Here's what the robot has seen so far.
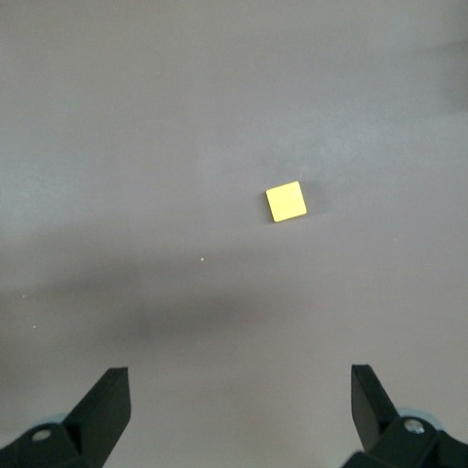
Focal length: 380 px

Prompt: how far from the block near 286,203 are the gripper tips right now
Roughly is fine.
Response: Around 415 millimetres

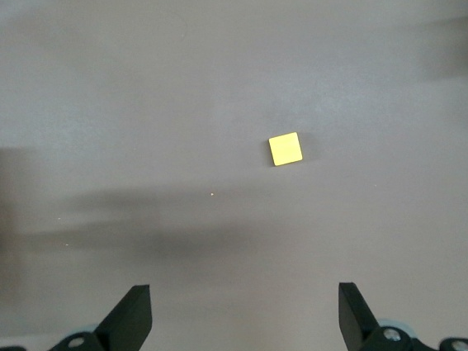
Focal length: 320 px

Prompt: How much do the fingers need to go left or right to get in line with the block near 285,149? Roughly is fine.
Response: Right by 48 millimetres

